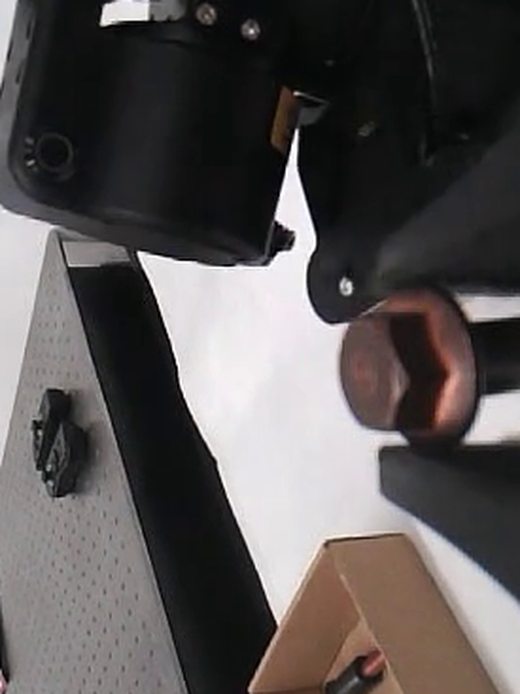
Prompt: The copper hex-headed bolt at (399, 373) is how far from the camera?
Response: I'd say 104 millimeters.

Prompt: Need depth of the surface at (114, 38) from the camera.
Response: 231 millimeters or so.

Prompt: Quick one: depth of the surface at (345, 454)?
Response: About 562 millimeters.

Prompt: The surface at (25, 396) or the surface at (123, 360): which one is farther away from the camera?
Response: That's the surface at (25, 396).

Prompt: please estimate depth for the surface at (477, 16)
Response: 246 millimeters.

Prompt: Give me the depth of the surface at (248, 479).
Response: That's 678 millimeters.

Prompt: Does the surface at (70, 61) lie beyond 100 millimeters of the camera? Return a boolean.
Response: True

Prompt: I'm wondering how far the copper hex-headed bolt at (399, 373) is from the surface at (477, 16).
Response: I get 171 millimeters.

